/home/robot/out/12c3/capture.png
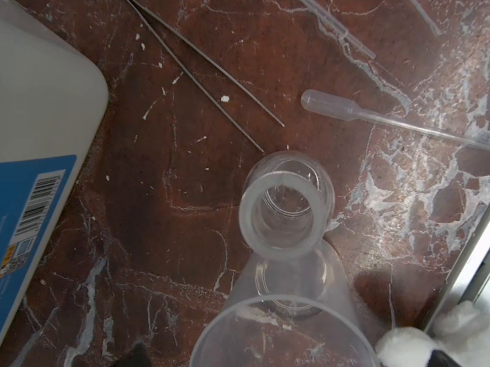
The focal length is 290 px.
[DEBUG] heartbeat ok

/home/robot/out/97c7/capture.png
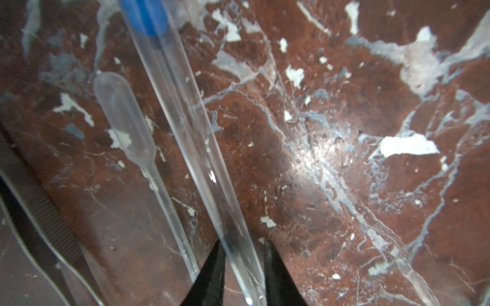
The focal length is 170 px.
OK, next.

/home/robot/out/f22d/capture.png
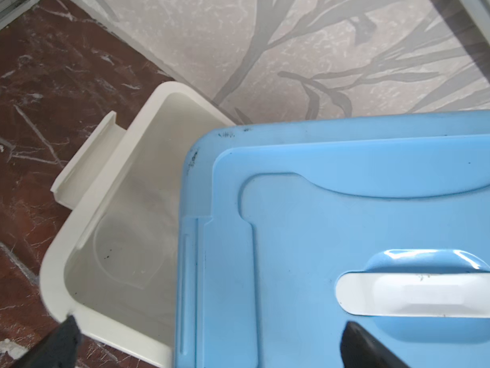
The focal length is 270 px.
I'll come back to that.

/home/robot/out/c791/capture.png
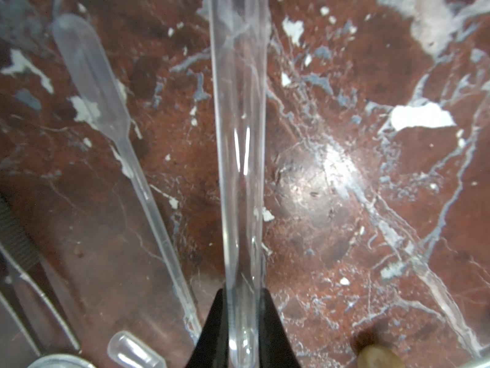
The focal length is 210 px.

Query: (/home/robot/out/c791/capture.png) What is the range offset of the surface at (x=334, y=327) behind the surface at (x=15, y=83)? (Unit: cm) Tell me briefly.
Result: 4.0 cm behind.
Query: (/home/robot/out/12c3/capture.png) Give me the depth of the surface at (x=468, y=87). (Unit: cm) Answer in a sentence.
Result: It's about 15.7 cm away.
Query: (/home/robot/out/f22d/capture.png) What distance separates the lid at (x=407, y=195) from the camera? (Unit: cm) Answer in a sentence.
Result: It's about 18.4 cm away.
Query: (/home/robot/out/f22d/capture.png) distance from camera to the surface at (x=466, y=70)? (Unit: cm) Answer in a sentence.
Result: It's roughly 51.1 cm from the lens.
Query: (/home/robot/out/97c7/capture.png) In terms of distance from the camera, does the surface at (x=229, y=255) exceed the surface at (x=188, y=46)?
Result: Yes
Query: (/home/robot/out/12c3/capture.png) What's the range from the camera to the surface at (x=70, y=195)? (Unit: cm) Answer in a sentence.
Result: The depth is 22.5 cm.
